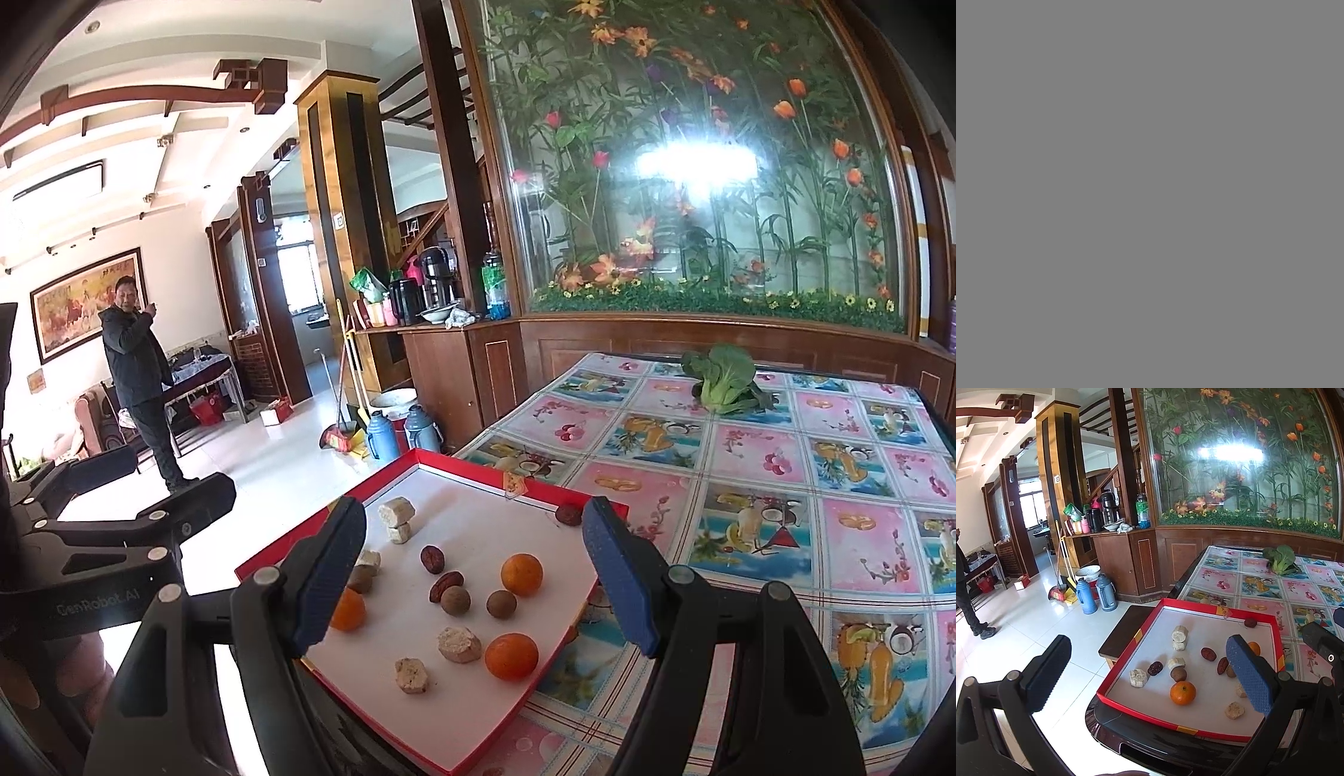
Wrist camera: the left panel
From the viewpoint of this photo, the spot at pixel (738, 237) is 0.997 meters away.
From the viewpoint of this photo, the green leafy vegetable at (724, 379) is 0.442 meters away.
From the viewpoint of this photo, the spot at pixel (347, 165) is 1.797 meters away.
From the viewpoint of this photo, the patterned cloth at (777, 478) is 0.300 meters away.
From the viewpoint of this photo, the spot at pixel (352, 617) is 0.225 meters away.
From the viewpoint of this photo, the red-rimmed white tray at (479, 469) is 0.391 meters away.
